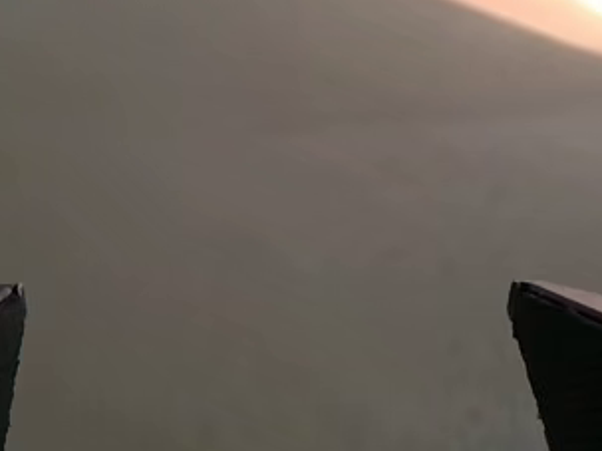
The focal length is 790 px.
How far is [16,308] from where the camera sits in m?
0.094

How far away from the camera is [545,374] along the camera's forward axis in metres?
0.098

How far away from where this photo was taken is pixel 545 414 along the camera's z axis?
9.8 cm

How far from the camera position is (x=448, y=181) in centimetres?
34.1

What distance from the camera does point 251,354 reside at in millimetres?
201

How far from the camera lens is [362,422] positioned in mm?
194

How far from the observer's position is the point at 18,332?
97mm
